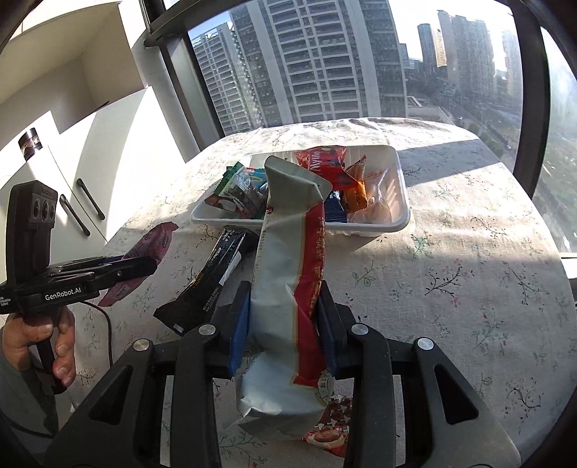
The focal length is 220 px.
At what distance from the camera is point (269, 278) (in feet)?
0.37

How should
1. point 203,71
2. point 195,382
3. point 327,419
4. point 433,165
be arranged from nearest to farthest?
point 195,382 < point 327,419 < point 433,165 < point 203,71

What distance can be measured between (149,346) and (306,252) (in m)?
0.09

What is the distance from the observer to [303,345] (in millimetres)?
87

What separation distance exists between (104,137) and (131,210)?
22.9 cm

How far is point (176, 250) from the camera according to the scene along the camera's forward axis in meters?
0.29

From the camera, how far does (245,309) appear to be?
9.9 cm

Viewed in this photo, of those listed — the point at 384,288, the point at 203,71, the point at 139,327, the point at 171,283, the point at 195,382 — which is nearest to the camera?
the point at 195,382

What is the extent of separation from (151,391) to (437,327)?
0.19m

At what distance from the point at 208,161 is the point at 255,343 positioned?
1.821 ft

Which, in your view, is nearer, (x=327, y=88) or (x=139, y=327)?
(x=139, y=327)

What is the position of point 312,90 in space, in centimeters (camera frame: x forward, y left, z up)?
(55.8, -9.1, 41.4)

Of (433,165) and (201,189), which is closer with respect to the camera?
(433,165)

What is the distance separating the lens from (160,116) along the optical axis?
578 mm

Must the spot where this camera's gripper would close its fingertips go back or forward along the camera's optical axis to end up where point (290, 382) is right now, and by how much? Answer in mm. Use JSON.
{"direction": "back", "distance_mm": 52}

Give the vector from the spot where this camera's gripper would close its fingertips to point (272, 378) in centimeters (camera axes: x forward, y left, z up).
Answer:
(-5.1, 0.5, -2.5)

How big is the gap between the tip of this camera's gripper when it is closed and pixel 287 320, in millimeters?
34

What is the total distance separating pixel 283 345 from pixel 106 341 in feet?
0.88

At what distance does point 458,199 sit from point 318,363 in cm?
27.9

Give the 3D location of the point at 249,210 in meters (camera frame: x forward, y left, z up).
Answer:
(0.283, 0.041, 0.027)

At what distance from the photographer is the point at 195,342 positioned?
2.71 inches

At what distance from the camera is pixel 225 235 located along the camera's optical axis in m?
0.23

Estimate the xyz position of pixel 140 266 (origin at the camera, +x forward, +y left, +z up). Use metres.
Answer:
(0.169, 0.126, -0.032)

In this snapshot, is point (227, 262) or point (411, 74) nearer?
point (227, 262)

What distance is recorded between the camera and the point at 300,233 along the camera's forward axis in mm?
123

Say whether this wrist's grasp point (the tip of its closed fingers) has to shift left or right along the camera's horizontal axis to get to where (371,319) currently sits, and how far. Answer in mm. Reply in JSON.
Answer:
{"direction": "right", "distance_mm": 71}

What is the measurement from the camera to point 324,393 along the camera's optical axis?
0.240 ft
